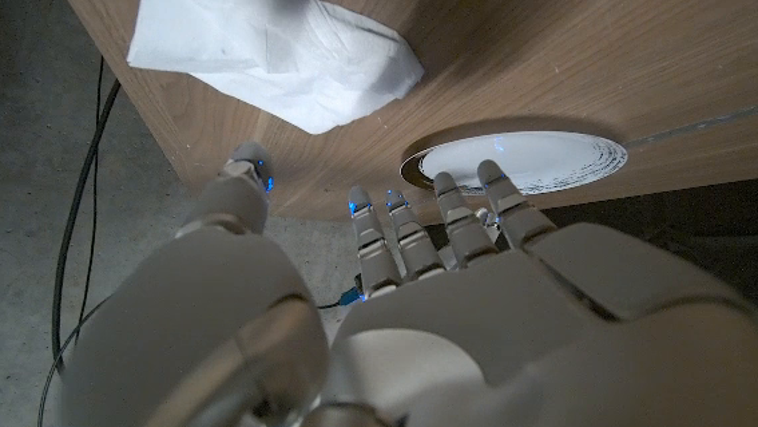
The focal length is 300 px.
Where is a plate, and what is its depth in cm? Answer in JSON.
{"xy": [522, 162], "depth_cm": 39.5}
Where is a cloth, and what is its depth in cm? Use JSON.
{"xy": [268, 36], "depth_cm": 18.0}
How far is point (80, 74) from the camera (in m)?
0.871
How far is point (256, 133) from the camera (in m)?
0.343
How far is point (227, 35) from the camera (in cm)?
18.0
